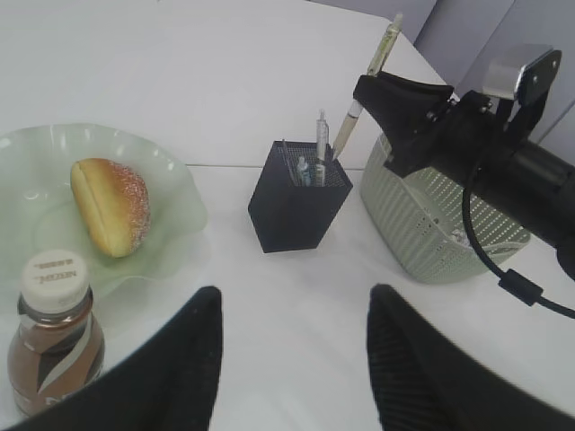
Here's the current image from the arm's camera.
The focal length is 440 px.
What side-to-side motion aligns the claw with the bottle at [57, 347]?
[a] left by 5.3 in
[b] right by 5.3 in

a

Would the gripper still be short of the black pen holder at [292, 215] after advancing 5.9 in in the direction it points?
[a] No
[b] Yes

b

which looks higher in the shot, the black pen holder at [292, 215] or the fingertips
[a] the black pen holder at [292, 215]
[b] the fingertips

a

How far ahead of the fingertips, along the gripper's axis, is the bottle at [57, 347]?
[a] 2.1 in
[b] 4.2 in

b

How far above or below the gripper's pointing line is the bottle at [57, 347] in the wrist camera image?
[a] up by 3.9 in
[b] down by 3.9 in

b

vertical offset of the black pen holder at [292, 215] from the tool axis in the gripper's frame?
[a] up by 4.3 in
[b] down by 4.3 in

b

